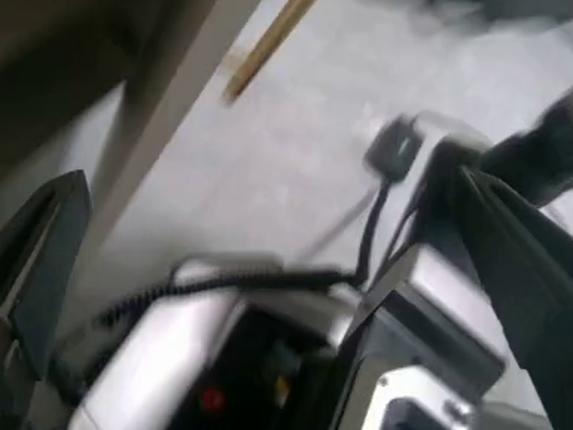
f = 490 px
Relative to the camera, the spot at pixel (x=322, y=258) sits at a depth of 106.0 cm.
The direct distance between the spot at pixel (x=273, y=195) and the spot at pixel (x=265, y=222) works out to 6.9 cm.
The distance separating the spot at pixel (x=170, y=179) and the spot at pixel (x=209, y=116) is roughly 18.6 cm.
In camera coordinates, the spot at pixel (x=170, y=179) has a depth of 87.5 cm.
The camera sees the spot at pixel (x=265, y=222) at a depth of 98.8 cm.
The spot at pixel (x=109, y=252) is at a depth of 75.8 cm.
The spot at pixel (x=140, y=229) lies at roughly 80.4 cm from the camera.
